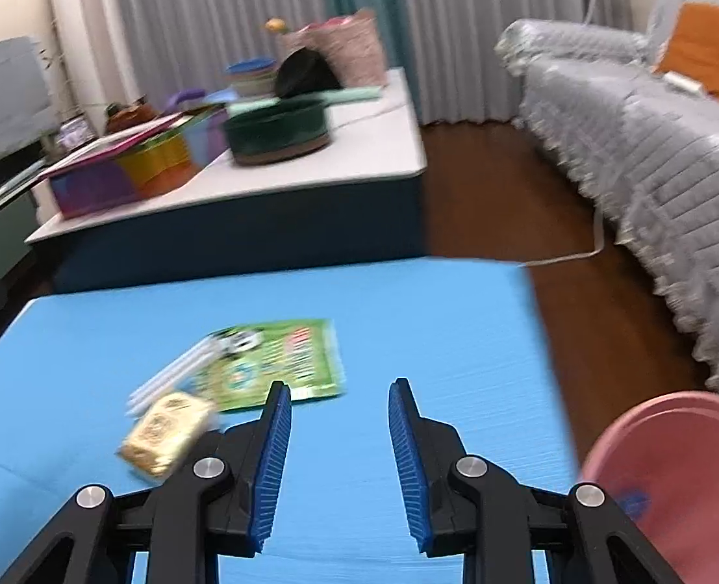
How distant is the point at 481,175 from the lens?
1.437 meters

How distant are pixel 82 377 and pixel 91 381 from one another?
0.019 metres

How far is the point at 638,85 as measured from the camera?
2.614ft

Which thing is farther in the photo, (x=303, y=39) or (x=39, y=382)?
(x=303, y=39)

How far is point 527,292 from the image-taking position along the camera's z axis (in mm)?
371

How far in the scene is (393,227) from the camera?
411 mm

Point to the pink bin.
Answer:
(715,513)

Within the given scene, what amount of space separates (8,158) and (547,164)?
7.466 feet

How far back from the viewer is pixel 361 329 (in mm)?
353

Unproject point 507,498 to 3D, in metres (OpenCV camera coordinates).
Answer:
(0.028, 0.038, 0.063)

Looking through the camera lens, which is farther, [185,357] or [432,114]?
[432,114]

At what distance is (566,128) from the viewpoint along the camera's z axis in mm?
1079

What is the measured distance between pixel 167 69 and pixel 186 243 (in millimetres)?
2166

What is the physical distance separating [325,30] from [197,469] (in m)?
0.938

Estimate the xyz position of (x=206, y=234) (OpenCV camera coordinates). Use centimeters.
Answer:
(-17.5, -6.7, 43.2)

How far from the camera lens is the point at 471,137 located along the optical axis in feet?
6.067

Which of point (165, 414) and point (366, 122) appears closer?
point (165, 414)

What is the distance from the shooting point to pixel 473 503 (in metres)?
0.066
